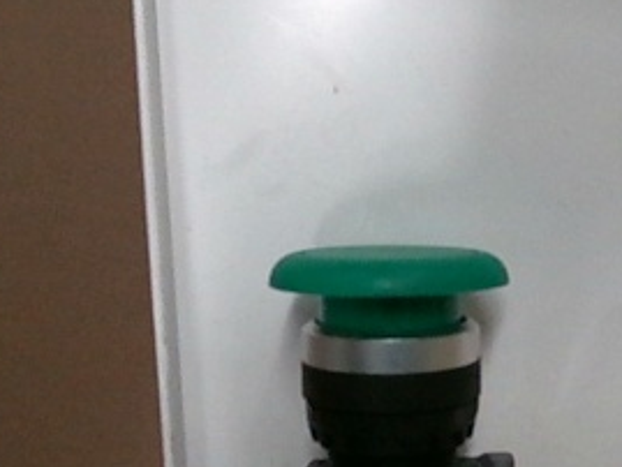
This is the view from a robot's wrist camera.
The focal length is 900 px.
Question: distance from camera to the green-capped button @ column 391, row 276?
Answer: about 0.135 meters

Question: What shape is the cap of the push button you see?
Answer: Wide mushroom shape

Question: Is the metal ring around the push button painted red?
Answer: No, the ring is silver.

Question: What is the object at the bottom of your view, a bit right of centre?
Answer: It is a push button with a green cap.

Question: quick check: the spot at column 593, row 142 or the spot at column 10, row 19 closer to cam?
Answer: the spot at column 593, row 142

